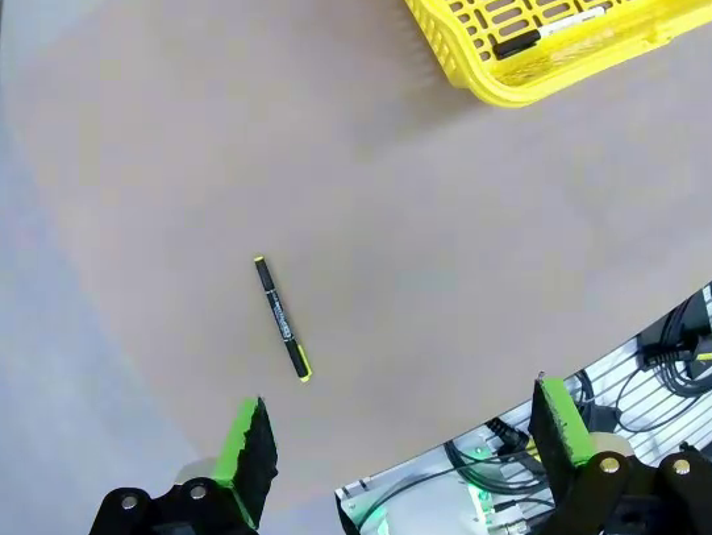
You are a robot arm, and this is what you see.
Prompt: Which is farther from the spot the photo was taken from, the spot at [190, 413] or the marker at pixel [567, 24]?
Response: spot at [190, 413]

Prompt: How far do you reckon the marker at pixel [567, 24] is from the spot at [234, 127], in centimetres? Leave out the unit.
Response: 34.3

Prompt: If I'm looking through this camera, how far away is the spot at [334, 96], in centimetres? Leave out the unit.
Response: 42.4

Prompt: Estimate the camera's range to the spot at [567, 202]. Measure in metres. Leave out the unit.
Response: 0.444

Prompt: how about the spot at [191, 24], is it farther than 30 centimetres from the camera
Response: Yes.

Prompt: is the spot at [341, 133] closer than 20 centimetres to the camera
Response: No.

